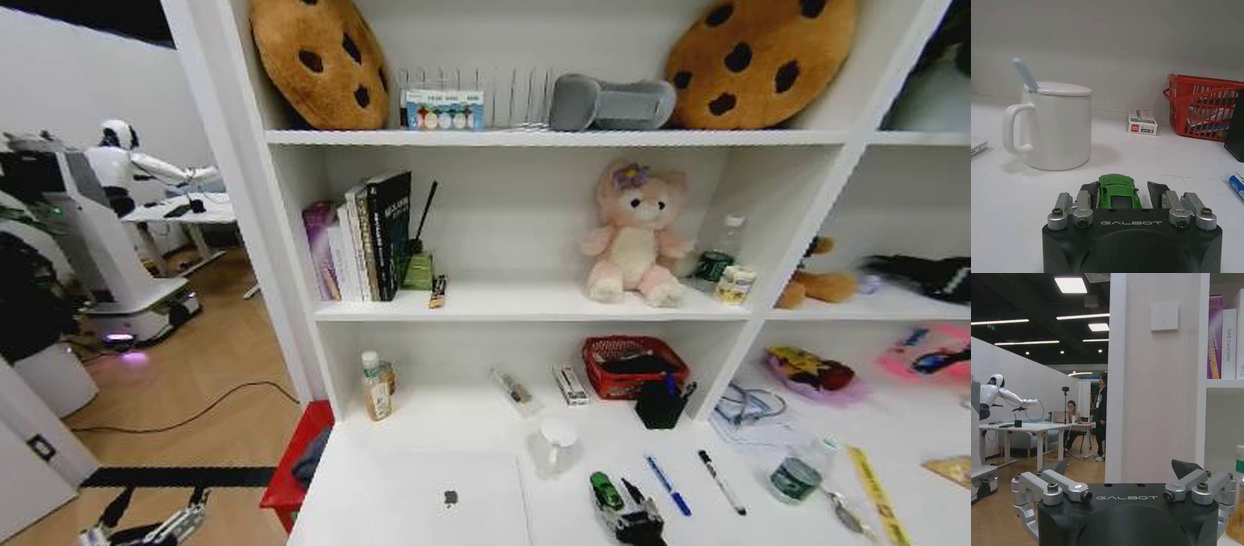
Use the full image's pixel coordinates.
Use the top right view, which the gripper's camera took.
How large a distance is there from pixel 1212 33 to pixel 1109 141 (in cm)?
38.5

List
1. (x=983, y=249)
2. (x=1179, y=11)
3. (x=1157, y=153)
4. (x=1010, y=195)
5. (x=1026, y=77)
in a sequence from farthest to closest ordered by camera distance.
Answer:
(x=1179, y=11), (x=1157, y=153), (x=1026, y=77), (x=1010, y=195), (x=983, y=249)

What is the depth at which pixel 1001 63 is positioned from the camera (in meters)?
0.626

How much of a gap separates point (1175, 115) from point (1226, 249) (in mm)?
320

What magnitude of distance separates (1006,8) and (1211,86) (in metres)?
0.541

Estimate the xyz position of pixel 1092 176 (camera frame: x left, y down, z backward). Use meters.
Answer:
(0.018, 0.047, -0.262)

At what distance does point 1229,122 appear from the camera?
1.374 ft

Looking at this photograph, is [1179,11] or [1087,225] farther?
[1179,11]

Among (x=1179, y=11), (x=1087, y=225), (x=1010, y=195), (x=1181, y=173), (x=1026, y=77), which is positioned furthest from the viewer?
(x=1179, y=11)

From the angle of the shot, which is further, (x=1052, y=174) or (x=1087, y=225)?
(x=1052, y=174)

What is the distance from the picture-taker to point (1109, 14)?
547 millimetres

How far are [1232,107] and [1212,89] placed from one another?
0.051 metres

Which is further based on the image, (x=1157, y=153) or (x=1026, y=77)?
(x=1157, y=153)

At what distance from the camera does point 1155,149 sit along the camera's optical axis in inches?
14.38

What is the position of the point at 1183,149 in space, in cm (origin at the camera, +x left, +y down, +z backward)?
(-12.9, 2.2, -37.7)

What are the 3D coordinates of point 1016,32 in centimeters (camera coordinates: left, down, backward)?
(24.1, -27.6, -59.4)

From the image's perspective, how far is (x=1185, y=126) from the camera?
0.440 m

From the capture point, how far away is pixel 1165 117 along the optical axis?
1.944 feet

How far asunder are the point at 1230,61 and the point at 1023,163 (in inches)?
20.80

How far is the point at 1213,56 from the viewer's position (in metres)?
0.540

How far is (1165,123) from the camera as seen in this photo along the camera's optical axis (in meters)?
0.547

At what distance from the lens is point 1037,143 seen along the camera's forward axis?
0.254m

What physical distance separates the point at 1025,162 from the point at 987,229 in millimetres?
111
